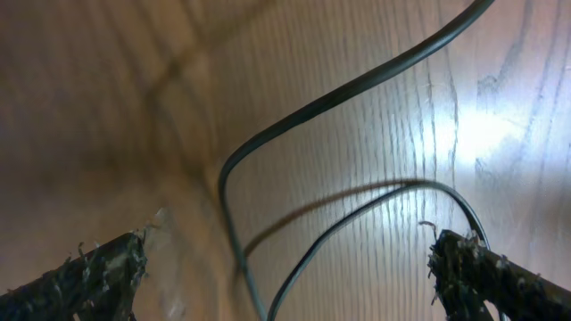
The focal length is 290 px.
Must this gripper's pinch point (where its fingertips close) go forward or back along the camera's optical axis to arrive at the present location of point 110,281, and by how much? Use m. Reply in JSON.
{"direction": "back", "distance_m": 0.018}

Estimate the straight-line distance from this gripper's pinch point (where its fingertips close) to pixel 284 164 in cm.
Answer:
10.9

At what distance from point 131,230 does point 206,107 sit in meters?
0.099

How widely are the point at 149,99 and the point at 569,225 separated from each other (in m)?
0.329

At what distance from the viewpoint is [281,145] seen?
0.647 feet

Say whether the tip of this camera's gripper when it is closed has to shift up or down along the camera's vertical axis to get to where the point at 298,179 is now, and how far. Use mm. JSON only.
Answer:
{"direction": "up", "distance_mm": 21}

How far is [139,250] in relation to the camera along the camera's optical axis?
0.304ft

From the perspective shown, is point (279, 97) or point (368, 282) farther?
point (368, 282)

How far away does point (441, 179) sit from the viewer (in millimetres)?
211

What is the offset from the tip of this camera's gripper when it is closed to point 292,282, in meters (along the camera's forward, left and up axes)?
(0.119, -0.007, -0.056)

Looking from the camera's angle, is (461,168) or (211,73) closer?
(211,73)

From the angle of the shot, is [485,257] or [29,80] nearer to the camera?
[485,257]

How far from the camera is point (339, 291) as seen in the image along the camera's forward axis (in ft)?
0.716

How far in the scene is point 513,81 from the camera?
8.06 inches

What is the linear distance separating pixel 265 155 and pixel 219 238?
0.067 m

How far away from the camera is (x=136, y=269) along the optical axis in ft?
0.299

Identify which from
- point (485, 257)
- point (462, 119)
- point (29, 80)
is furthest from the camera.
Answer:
point (462, 119)

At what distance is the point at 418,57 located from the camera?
195 mm

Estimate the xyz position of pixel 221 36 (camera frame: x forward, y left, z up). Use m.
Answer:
(0.183, 0.039, 0.078)

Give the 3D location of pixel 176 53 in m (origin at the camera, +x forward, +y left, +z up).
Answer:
(0.182, 0.067, 0.067)

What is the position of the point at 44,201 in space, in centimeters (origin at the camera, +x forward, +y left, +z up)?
(18.8, 15.7, -2.8)

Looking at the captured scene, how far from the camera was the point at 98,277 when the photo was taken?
2.85 inches

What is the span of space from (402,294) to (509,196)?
11.1cm

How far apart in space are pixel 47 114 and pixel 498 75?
0.303 meters

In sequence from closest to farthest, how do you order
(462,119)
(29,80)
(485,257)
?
(485,257) → (29,80) → (462,119)

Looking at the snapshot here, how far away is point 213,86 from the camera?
0.187 metres

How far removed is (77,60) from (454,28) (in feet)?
0.804
